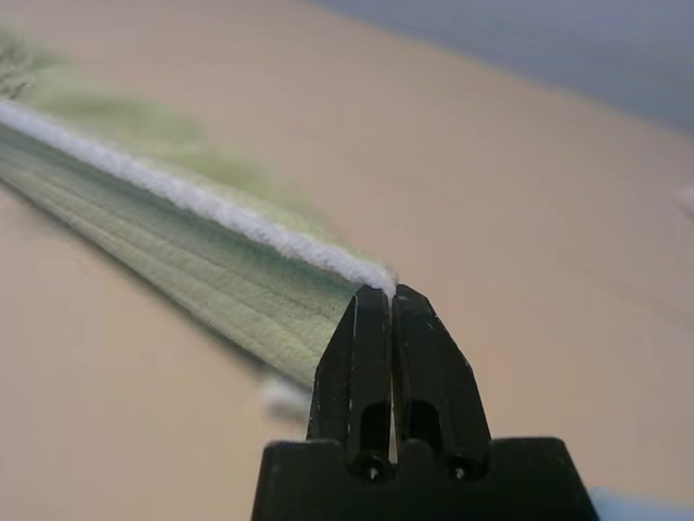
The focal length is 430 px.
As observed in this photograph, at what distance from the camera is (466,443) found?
0.069 metres

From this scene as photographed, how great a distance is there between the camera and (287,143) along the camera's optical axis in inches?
14.05

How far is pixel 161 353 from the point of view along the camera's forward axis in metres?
0.209

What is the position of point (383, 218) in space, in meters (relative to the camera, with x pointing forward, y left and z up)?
(0.319, -0.030, 0.034)

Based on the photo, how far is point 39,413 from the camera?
0.173 meters

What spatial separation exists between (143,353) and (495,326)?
8.12 inches

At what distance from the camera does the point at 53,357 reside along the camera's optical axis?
0.192 meters

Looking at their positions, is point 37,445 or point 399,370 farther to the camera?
point 37,445

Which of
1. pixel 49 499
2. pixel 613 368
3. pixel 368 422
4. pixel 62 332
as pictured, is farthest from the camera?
pixel 613 368

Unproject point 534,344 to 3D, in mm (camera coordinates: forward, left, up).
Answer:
(272, -122, -51)

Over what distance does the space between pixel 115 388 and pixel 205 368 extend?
3.9 centimetres

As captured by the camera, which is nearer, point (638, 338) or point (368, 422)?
point (368, 422)

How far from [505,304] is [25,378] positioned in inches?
10.62

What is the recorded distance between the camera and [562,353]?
0.896 ft

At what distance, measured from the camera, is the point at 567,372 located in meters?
0.262

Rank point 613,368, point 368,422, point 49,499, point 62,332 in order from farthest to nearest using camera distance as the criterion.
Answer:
point 613,368 > point 62,332 > point 49,499 > point 368,422

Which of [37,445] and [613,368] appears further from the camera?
[613,368]

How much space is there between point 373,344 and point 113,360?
15.8 cm

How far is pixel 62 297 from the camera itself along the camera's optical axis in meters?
0.218

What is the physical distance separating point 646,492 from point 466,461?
0.690 feet

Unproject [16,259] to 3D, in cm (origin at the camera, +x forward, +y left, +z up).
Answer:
(22.8, 17.7, 0.3)

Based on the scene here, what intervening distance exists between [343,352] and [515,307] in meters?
0.228

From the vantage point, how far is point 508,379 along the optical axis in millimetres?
246
